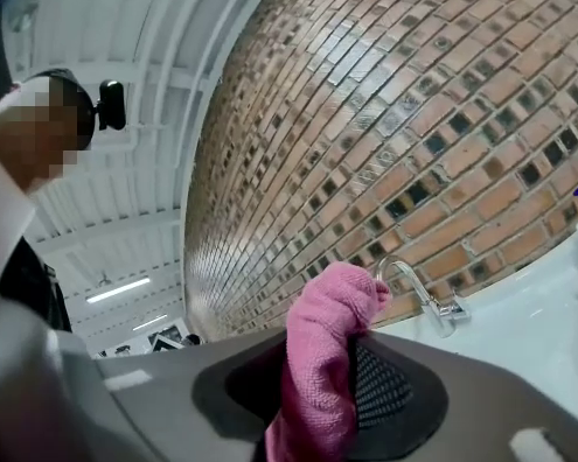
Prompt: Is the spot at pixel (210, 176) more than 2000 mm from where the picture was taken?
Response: No

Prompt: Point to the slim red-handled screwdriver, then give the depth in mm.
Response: I can't answer that: there isn't a slim red-handled screwdriver in the photo.

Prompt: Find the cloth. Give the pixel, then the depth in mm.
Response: (320, 378), 67 mm

